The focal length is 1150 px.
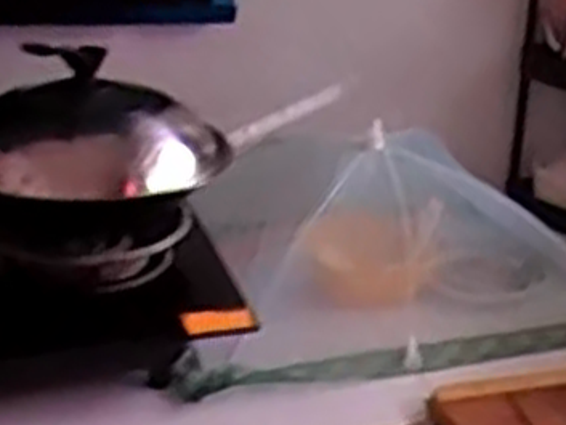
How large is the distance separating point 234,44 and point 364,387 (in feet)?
1.79

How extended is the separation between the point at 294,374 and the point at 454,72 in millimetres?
801

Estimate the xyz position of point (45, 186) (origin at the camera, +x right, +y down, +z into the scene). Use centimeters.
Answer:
(-25.9, -2.8, 127.3)

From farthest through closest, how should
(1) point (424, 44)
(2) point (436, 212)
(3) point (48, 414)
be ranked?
(1) point (424, 44) > (2) point (436, 212) > (3) point (48, 414)

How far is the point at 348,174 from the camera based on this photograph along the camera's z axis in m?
1.46

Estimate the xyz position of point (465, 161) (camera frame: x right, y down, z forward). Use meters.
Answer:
(0.335, -0.094, 2.093)

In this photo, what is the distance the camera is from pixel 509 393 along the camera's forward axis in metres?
1.30

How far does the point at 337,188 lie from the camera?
57.00 inches

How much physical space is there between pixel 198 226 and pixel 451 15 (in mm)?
719

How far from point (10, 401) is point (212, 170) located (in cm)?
35.7

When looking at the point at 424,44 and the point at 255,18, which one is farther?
the point at 424,44

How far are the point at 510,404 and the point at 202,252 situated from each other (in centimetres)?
41.9

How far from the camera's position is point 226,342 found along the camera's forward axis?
4.268 feet

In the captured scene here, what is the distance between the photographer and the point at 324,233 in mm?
1358

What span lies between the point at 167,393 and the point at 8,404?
0.18 metres

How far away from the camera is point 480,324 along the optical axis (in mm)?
1466

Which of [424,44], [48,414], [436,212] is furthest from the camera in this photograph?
[424,44]

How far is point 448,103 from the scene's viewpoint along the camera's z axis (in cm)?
199.7

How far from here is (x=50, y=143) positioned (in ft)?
4.30

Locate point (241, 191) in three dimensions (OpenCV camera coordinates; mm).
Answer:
(-52, -26, 1442)

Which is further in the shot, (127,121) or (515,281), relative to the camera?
(515,281)

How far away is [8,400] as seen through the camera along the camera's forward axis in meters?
1.31

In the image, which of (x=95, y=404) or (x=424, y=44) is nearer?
(x=95, y=404)
